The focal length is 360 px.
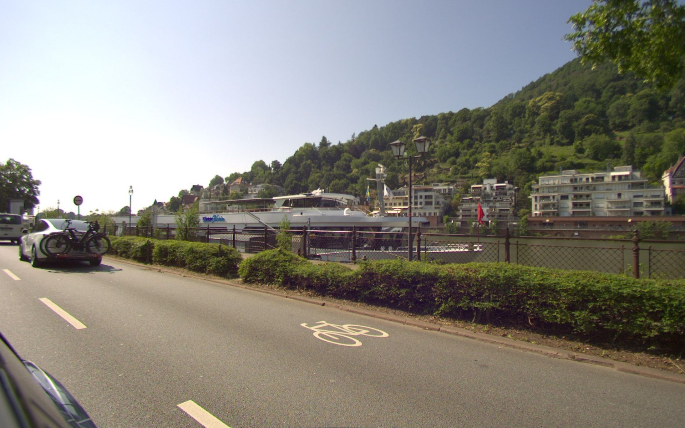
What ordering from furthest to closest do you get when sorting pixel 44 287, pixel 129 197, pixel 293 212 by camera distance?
pixel 293 212, pixel 129 197, pixel 44 287

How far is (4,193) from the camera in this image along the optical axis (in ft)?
249

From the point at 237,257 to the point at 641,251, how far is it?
9.69m

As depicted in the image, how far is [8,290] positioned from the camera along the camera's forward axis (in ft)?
25.2

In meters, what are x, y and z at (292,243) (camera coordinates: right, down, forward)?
(-1.87, 1.25, 14.83)

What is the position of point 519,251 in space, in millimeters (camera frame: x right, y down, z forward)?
(4466, 926, 8735)

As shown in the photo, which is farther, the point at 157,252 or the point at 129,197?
the point at 129,197

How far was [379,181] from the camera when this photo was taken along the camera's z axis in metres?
28.0

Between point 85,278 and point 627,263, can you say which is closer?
point 627,263

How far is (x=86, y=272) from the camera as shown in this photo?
1106cm

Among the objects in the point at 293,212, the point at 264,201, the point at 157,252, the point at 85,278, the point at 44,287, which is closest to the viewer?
the point at 44,287

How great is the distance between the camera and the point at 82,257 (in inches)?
425

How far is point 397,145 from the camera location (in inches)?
423

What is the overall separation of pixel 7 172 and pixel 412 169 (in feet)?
327

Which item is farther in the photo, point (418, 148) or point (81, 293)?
point (418, 148)

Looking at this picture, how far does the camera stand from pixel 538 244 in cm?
849

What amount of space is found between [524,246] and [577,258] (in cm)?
110

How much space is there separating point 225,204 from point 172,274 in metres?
29.7

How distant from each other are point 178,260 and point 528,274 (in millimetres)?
10458

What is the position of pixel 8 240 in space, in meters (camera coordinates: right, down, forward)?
(-20.63, 1.70, 22.33)

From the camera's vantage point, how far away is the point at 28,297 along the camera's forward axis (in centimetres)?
687

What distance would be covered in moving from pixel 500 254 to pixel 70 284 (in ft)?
34.7

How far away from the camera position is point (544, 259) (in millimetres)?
8421
